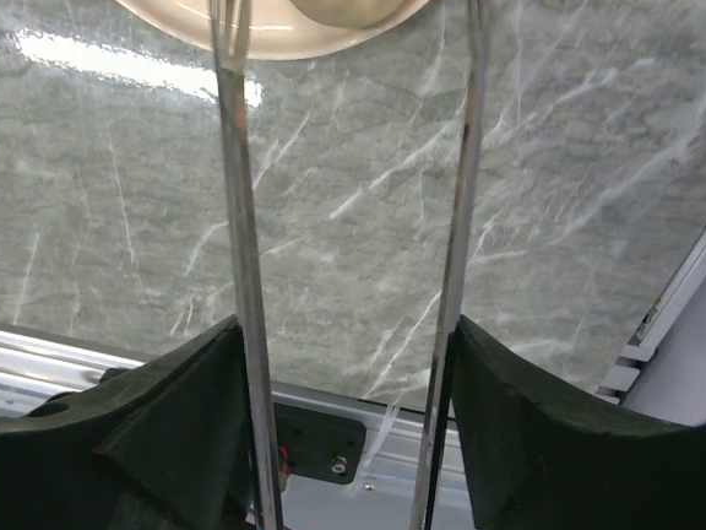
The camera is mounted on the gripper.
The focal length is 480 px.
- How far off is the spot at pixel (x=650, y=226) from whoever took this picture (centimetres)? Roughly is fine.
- 25 cm
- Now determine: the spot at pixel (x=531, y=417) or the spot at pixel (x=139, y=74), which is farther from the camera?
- The spot at pixel (x=139, y=74)
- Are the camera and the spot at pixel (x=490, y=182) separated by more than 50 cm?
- No
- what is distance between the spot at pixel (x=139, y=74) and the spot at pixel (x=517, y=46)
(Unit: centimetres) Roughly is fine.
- 18 cm
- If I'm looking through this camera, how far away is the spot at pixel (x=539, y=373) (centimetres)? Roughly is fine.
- 9 cm
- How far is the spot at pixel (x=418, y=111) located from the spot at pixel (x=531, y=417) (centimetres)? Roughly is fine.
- 18 cm
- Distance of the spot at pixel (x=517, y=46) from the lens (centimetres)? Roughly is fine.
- 21 cm
